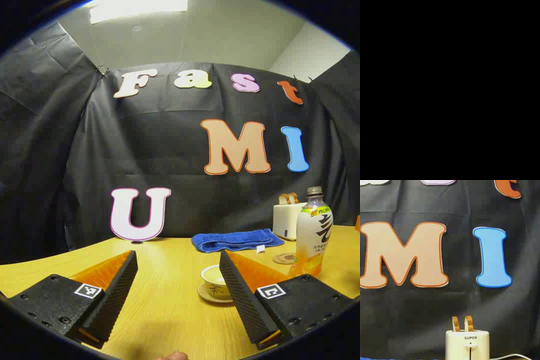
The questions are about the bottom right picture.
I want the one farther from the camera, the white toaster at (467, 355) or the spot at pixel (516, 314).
The spot at pixel (516, 314)

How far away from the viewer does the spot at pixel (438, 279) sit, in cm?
77.3 cm

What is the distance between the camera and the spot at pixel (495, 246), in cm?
83.1 cm

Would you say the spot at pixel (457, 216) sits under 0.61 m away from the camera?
No

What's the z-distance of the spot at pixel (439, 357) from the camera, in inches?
27.1 in

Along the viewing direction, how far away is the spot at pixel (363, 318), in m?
0.701 m

